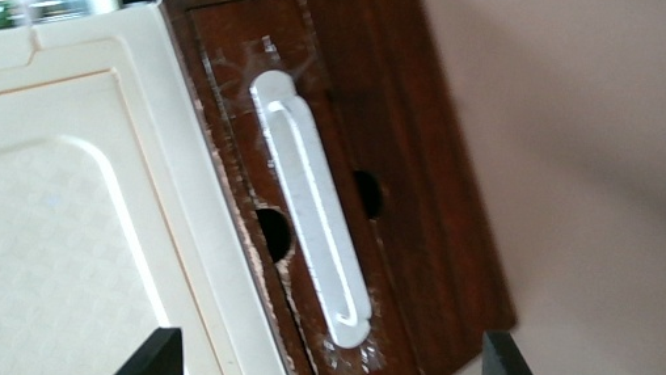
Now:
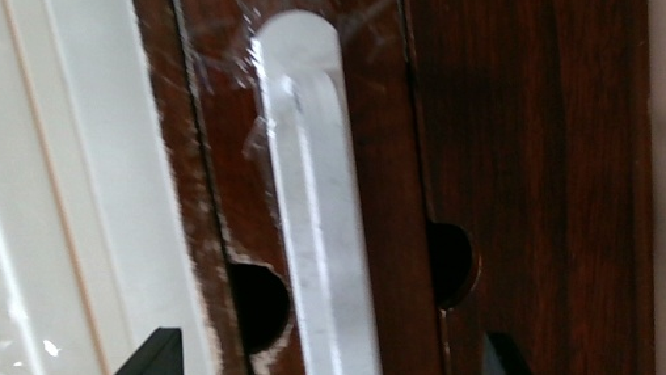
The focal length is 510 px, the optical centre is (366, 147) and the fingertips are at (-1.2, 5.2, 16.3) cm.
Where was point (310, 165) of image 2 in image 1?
[299, 135]
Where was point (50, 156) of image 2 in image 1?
[148, 168]
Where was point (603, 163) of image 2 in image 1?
[434, 127]
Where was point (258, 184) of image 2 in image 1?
[264, 162]
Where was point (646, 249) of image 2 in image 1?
[469, 174]
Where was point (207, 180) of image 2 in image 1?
[239, 163]
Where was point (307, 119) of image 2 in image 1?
[294, 114]
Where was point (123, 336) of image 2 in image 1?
[200, 268]
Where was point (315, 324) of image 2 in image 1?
[309, 235]
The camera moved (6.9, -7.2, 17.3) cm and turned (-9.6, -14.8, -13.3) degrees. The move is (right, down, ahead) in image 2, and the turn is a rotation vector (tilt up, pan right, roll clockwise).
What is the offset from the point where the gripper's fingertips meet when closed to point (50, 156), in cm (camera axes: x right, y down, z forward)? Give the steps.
Match in image 1: (148, 168)
Lens distortion: small
Without the rotation = (148, 168) rotated by (9.6, 14.8, 13.3) degrees = (299, 51)
Disparity in x = 299 - 50 = 249 px
Pixels from centre = 299 - 366 = -67 px
Depth = (focal length * move right - pixels from centre * move ahead) / disparity = (510 * 6.9 - (-67) * 17.3) / 249 = (3519 - (-1159.1)) / 249 = 4678.1 / 249 = 18.8 cm
Right of the camera: about -11.8 cm
Down from the camera: about 0.3 cm
From the fingertips = (right, down, depth) - fingertips = (-11.8, 0.3, 18.8) - (-1.2, 5.2, 16.3) = (-10.6, -4.9, 2.5) cm
Would the fingertips close on that exact spot? no
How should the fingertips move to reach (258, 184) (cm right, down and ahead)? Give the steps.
Match in image 1: (264, 162)
Lens distortion: small
Without the rotation = (264, 162) rotated by (9.6, 14.8, 13.3) degrees = (405, 68)
Disparity in x = 405 - 258 = 147 px
Pixels from centre = 405 - 366 = 39 px
Depth = (focal length * move right - pixels from centre * move ahead) / disparity = (510 * 6.9 - 39 * 17.3) / 147 = (3519 - 674.7) / 147 = 2844.3 / 147 = 19.3 cm
Right of the camera = (x - centre x) * depth / focal length = (258 - 366) * 19.3 / 510 = -4.1 cm
Down from the camera = (y - centre y) * depth / focal length = (184 - 147) * 19.3 / 510 = 1.4 cm
From the fingertips = (right, down, depth) - fingertips = (-4.1, 1.4, 19.3) - (-1.2, 5.2, 16.3) = (-2.9, -3.8, 3.0) cm
Would the fingertips close on that exact spot? no
